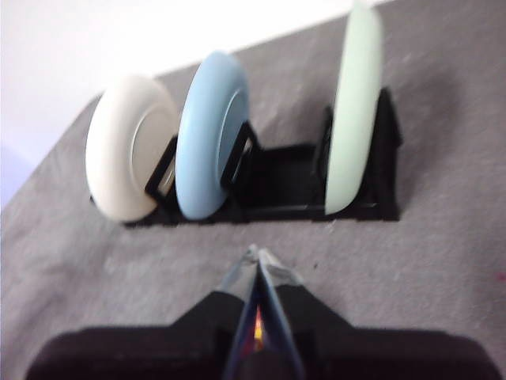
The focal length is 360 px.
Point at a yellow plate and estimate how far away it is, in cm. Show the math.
Pixel: (126, 157)
Endpoints: (108, 217), (147, 78)
Span in pixels = √((147 - 108)² + (217 - 78)²) = 144 px
Physical span ≈ 18.1 cm
Depth = focal length · physical span / span in pixels = 360 · 18.1 / 144 = 45.3 cm
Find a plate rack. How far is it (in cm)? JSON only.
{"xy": [276, 195], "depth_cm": 45.5}
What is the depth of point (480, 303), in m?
0.286
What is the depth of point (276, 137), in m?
0.539
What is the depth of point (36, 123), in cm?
109.7
